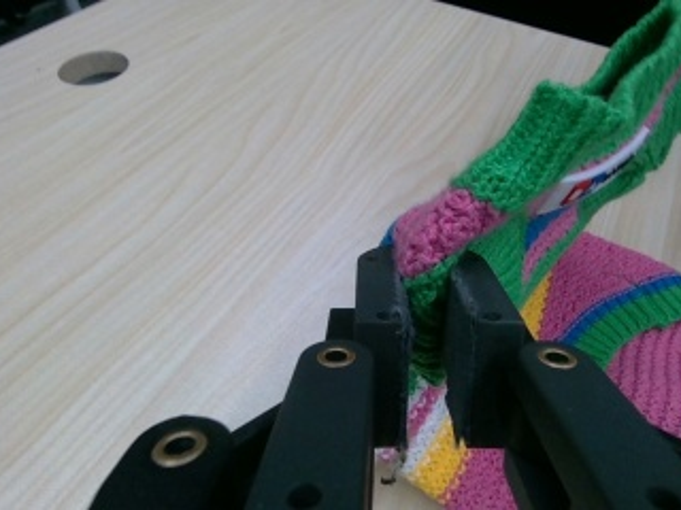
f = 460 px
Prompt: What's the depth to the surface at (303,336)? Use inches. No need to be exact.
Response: approx. 9 in

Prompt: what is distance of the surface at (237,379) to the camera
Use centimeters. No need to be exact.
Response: approx. 21 cm

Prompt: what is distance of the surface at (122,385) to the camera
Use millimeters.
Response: approx. 205 mm

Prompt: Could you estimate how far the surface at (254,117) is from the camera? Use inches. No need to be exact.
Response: approx. 13 in

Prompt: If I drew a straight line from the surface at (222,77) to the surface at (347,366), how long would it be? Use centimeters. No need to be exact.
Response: approx. 33 cm

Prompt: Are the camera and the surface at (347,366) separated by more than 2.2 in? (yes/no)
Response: yes

